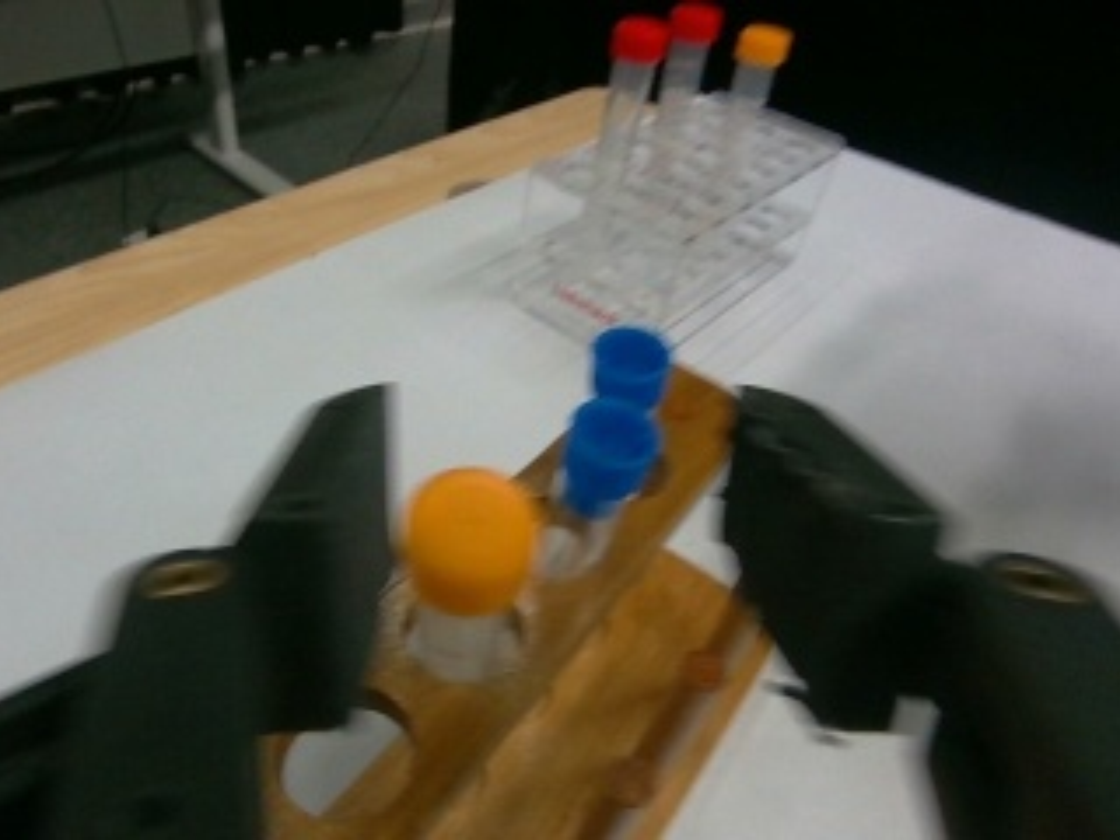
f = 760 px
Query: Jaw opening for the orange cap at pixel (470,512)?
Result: About 1.8cm across.
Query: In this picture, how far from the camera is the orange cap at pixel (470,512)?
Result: Its depth is about 11.2cm.
